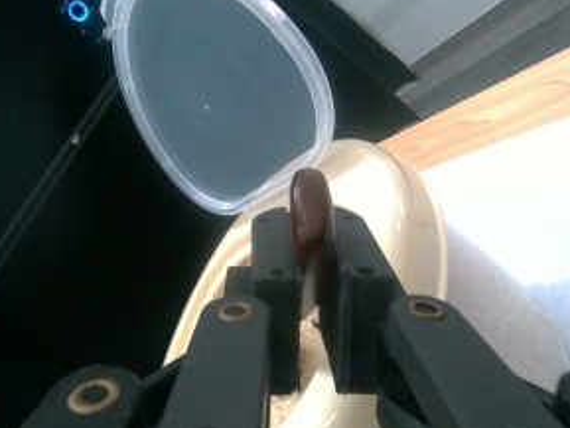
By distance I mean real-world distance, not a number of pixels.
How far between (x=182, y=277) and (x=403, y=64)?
1.407 meters

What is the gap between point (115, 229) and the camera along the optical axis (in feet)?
3.891

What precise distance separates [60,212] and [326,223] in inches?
47.17

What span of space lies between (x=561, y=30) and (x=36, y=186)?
5.525 feet

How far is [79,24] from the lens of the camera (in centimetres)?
125.6

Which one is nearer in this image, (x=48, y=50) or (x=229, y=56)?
(x=229, y=56)

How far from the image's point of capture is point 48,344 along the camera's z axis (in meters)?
1.058

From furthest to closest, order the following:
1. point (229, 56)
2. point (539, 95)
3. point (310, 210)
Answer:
point (539, 95) > point (229, 56) > point (310, 210)

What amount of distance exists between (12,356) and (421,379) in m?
1.219

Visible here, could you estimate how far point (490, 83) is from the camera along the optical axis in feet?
5.173

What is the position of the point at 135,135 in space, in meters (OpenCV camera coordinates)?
(-0.446, -0.234, 1.254)

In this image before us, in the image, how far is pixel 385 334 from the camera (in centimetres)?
7.4

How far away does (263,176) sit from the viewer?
0.248m

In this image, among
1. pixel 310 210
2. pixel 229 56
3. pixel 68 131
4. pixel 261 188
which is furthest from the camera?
pixel 68 131

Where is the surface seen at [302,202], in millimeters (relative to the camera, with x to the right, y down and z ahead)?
(4, -2, 90)

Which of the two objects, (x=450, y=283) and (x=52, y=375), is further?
(x=52, y=375)

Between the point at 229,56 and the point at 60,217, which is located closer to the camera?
the point at 229,56

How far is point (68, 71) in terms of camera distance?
1.212 meters

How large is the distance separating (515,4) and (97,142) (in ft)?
5.346

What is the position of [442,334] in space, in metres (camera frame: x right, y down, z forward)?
(0.024, 0.018, 0.065)

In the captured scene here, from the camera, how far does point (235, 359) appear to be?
0.060 metres

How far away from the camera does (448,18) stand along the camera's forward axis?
5.720ft

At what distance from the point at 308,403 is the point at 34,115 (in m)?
1.263
